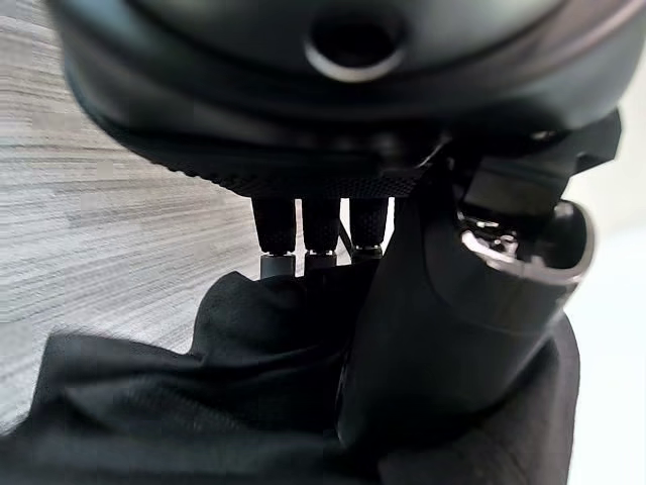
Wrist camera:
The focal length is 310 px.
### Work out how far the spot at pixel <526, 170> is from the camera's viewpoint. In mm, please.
65 millimeters

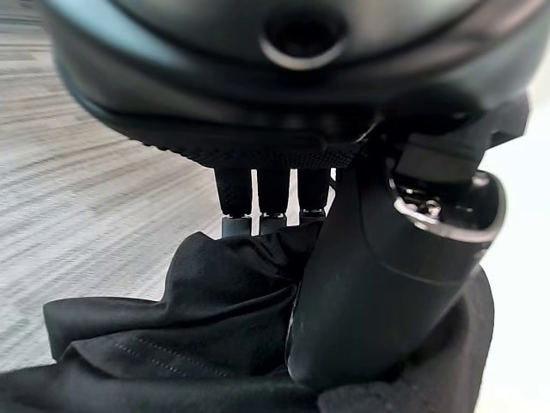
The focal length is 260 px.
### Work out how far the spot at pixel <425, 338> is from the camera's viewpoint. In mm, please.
80 millimeters

